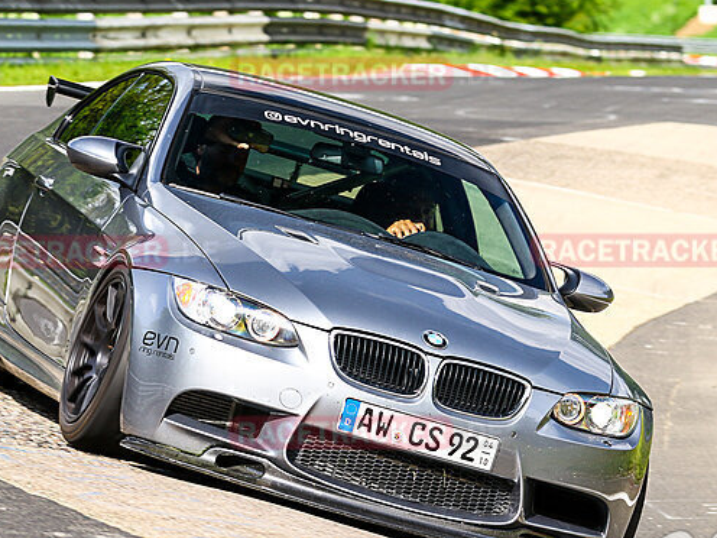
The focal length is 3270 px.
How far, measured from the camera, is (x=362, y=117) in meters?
14.9

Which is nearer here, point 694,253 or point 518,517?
point 518,517

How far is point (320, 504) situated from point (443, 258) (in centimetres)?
271

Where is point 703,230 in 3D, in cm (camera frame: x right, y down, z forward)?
(322, -36, 3055)

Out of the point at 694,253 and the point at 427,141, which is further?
the point at 694,253

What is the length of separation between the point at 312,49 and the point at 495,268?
147ft

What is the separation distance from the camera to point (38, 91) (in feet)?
136

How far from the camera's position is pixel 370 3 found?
6434 cm

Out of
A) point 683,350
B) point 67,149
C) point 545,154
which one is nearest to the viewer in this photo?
point 67,149

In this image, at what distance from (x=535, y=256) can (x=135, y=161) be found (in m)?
1.98

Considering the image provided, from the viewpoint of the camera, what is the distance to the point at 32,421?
13.4 m

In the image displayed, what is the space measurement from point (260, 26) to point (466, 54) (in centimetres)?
1522

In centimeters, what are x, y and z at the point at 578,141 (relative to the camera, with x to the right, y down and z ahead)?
(266, -154, 3940)

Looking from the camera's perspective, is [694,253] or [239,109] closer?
[239,109]

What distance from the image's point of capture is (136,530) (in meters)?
9.87

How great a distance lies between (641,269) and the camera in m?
28.3

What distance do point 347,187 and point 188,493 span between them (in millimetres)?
3163

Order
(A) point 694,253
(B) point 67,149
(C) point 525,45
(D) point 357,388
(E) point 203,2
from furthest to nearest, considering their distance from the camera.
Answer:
(C) point 525,45, (E) point 203,2, (A) point 694,253, (B) point 67,149, (D) point 357,388

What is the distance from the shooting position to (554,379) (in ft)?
39.1

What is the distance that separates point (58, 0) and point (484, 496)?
38095 millimetres

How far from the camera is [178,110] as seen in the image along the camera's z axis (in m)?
14.2

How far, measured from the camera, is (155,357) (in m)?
11.5

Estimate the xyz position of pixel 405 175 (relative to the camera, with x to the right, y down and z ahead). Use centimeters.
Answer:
(21, -41, 1453)
